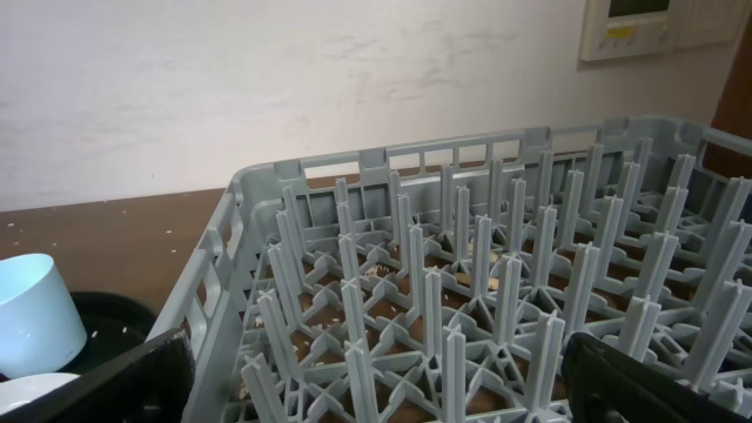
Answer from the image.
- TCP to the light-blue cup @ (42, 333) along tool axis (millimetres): 161
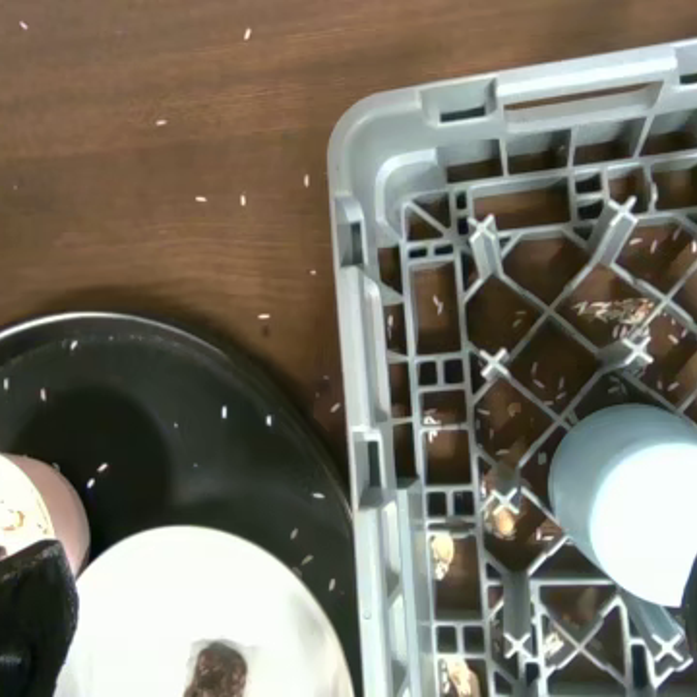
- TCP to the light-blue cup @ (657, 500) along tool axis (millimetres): 98
